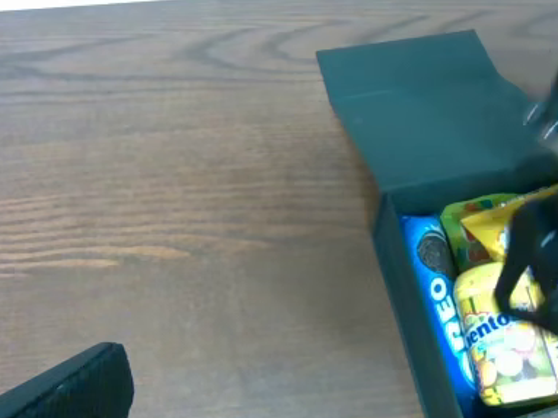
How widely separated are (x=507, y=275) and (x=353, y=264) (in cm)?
18.6

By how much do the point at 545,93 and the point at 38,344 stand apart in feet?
1.829

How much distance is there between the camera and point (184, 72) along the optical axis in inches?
21.41

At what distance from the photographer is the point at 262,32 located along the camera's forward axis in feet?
1.863

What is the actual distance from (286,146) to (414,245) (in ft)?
0.579

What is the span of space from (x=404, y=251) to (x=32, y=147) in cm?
38.3

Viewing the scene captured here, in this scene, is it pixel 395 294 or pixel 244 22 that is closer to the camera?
pixel 395 294

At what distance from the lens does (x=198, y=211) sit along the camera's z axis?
1.498ft

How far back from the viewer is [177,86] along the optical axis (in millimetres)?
533

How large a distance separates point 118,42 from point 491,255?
469 millimetres

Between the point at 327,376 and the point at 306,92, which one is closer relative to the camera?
the point at 327,376

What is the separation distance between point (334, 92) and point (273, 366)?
11.55 inches

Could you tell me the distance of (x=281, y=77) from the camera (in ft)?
1.745

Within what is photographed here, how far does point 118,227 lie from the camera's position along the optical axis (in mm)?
455

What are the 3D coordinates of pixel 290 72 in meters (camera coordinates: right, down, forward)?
(0.015, -0.154, 0.535)

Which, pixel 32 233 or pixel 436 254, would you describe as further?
pixel 32 233

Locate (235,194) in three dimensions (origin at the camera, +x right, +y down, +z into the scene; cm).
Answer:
(-4.0, -1.4, 46.4)

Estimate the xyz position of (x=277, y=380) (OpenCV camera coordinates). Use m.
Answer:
(0.000, 0.136, 0.380)

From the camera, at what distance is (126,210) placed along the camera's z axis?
1.518 feet

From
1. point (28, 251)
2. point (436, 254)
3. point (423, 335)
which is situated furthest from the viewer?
point (28, 251)

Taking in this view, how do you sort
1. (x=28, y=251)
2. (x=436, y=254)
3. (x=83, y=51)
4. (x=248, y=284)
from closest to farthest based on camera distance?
(x=436, y=254) → (x=248, y=284) → (x=28, y=251) → (x=83, y=51)

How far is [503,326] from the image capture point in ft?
1.003

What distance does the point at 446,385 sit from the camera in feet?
0.998
